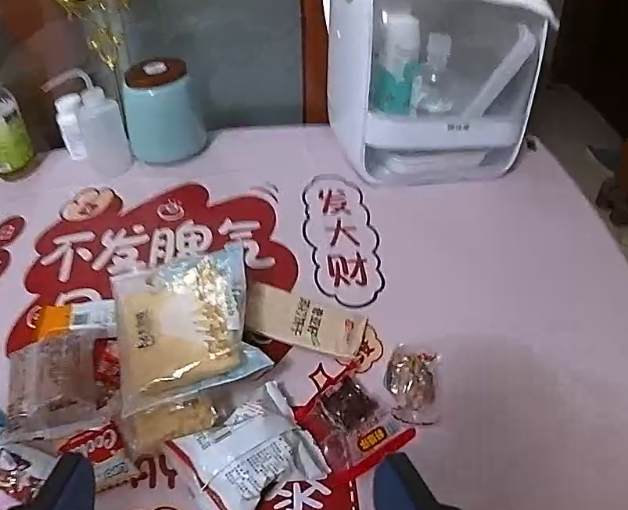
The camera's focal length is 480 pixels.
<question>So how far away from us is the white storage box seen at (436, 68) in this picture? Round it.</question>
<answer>53 centimetres</answer>
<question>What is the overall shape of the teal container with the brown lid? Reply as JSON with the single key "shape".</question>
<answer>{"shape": "cylindrical"}</answer>
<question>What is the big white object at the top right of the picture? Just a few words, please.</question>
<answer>A white storage box</answer>
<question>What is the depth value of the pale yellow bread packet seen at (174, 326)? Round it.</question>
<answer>38 centimetres</answer>
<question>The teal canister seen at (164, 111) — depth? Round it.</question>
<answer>59 centimetres</answer>
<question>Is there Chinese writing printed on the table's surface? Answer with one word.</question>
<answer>Yes</answer>
